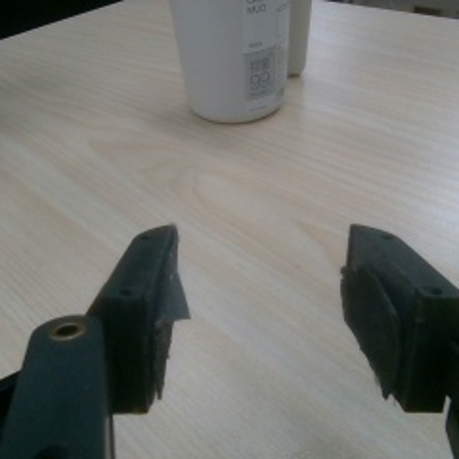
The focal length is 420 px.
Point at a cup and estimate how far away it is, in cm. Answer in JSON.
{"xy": [232, 58], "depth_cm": 24.2}
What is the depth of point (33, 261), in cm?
19.8
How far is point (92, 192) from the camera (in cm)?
23.4
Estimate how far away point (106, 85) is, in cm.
34.2
